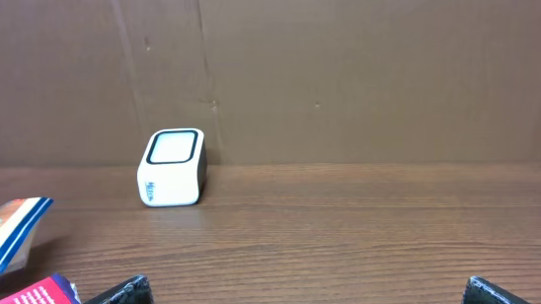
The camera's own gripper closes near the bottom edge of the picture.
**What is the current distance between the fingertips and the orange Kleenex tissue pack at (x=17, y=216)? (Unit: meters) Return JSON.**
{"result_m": 0.381}

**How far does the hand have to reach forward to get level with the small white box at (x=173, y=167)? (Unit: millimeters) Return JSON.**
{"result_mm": 373}

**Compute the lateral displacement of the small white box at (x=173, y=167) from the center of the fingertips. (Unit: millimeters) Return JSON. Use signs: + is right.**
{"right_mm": -203}

